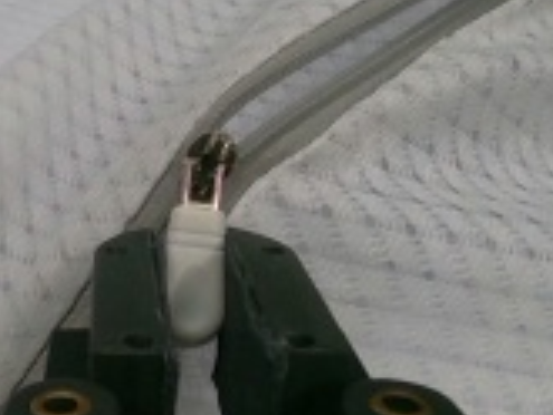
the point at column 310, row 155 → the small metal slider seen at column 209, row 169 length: 1.5 inches
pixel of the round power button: can't see any round power button
